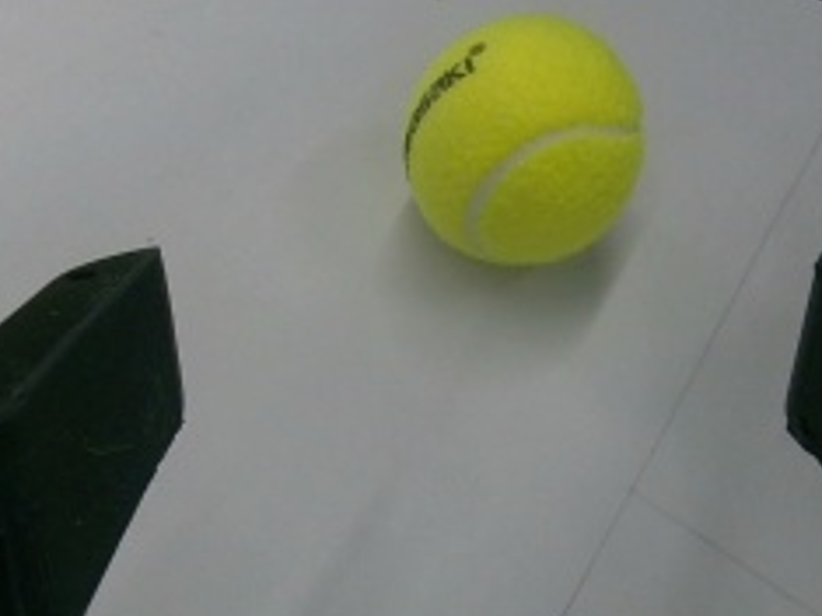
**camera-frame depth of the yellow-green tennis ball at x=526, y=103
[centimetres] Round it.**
18 cm

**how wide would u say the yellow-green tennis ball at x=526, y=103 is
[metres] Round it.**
0.06 m

